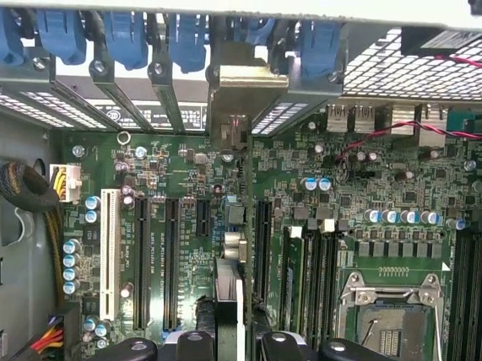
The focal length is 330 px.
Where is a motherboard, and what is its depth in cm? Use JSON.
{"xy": [355, 227], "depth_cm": 23.1}
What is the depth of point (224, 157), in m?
0.23
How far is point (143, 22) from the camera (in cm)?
10.3
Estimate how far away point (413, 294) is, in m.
0.23
